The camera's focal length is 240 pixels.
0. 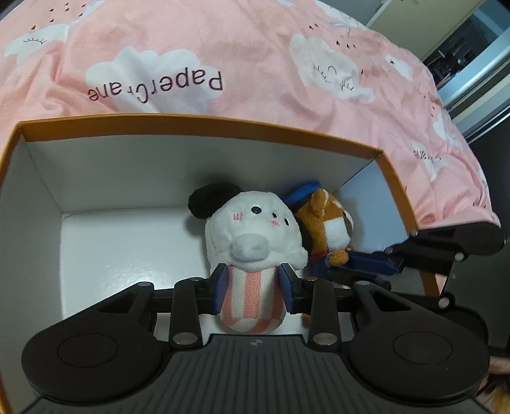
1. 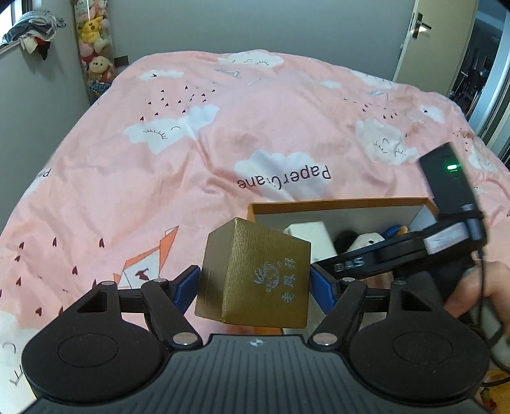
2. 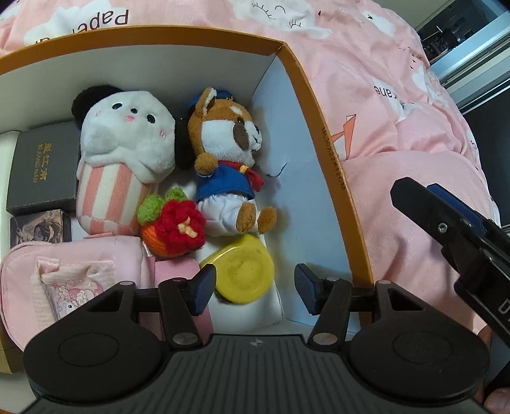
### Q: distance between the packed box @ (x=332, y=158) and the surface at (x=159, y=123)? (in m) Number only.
0.12

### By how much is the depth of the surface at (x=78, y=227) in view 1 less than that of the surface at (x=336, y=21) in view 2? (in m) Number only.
0.08

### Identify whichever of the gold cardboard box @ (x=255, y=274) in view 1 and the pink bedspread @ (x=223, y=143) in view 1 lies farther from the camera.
pink bedspread

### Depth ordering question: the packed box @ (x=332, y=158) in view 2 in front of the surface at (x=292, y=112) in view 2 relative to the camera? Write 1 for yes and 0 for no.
1

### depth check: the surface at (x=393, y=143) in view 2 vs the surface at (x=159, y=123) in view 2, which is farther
surface at (x=393, y=143) in view 2

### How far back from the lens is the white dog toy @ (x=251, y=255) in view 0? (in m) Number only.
0.14

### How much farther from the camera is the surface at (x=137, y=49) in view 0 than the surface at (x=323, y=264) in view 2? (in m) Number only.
0.04

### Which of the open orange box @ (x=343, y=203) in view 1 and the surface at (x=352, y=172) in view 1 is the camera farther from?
surface at (x=352, y=172) in view 1

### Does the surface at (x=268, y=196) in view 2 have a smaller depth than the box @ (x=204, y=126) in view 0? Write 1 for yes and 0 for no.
0

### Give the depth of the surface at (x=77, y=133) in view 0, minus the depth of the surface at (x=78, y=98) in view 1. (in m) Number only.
-1.15

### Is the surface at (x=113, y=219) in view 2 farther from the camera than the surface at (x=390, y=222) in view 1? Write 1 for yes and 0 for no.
0

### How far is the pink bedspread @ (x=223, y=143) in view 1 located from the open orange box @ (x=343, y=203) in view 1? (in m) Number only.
0.23

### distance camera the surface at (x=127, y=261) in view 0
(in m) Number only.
0.18

